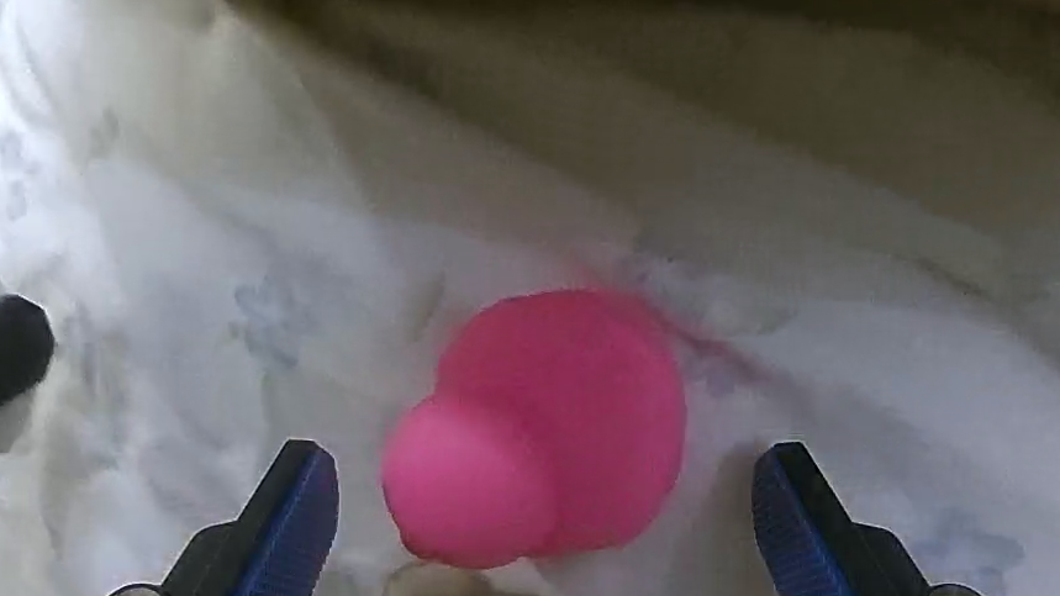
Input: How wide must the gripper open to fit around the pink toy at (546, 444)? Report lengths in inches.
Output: Close to 1.9in.
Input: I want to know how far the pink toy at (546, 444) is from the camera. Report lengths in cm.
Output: The camera is 10.5cm from the pink toy at (546, 444).
